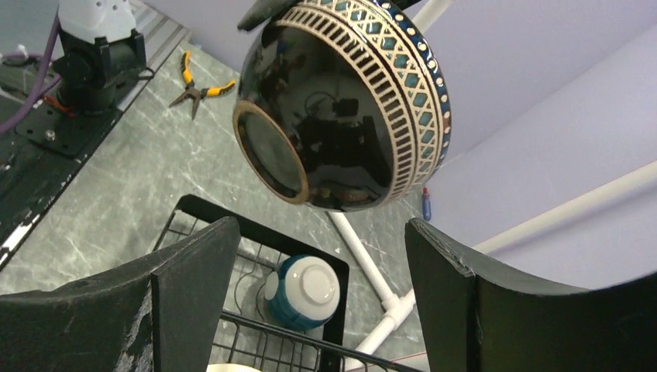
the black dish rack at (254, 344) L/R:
Left.
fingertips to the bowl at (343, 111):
5 cm.
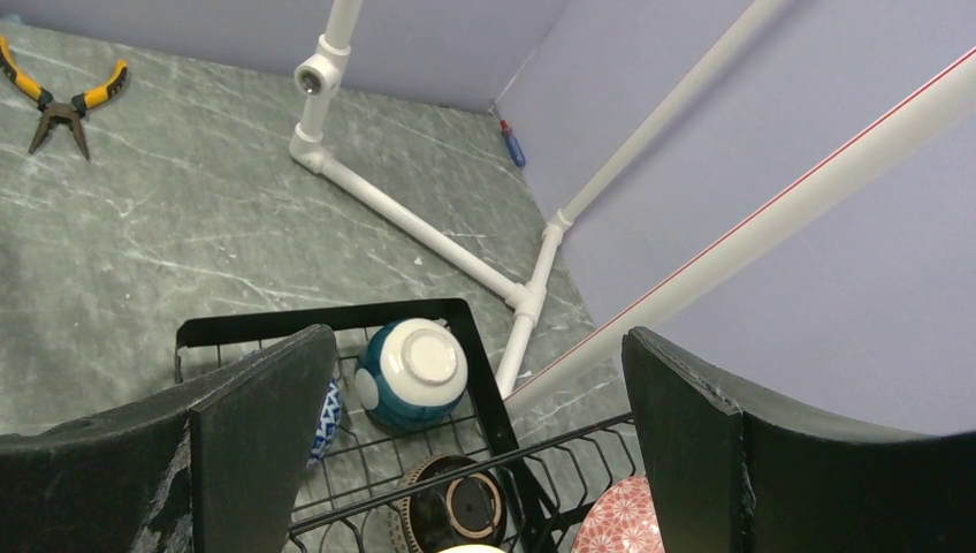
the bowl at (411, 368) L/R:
Left.
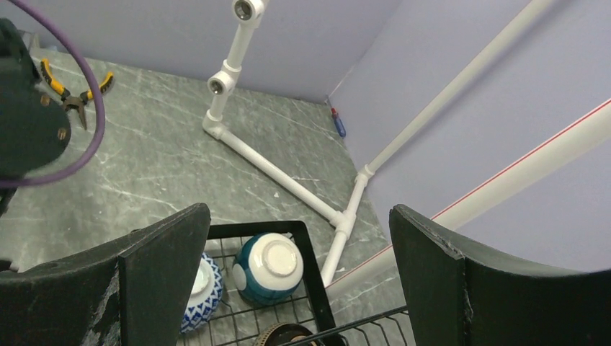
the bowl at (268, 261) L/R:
Left.
